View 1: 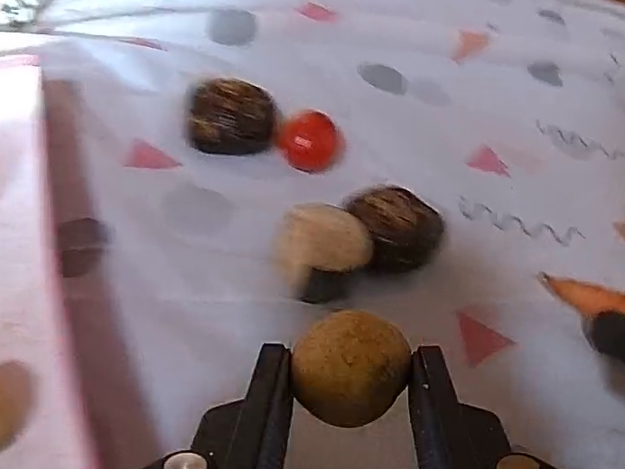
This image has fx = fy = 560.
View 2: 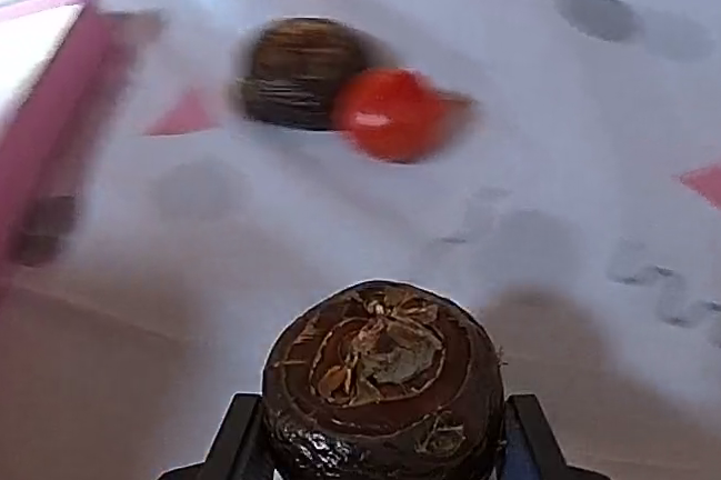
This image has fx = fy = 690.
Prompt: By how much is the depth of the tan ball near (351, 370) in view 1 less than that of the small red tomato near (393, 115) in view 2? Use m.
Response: 0.089 metres.

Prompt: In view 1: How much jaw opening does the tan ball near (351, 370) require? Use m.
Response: 0.026 metres.

